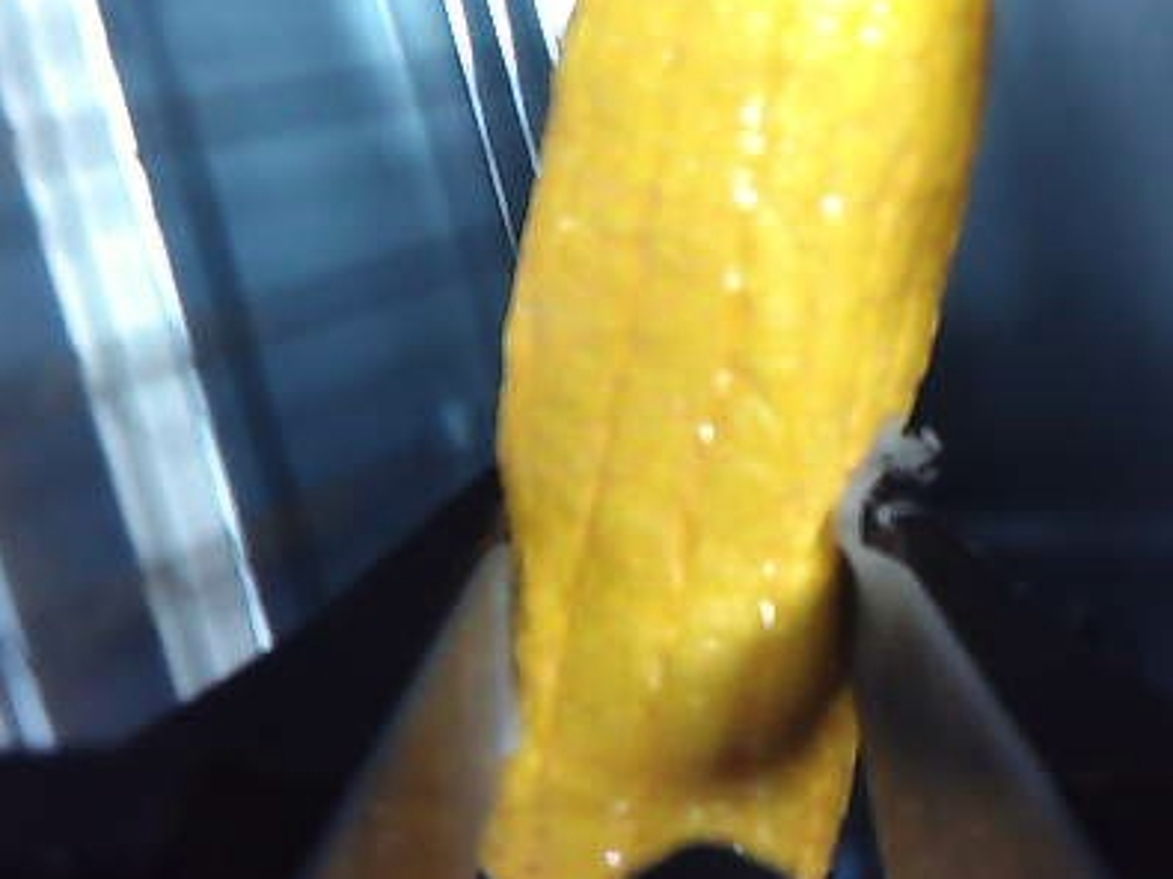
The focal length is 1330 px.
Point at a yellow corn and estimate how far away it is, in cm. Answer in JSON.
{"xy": [764, 117], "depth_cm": 10.4}
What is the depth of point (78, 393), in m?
0.211
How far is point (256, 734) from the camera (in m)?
0.082
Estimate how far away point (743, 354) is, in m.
0.108
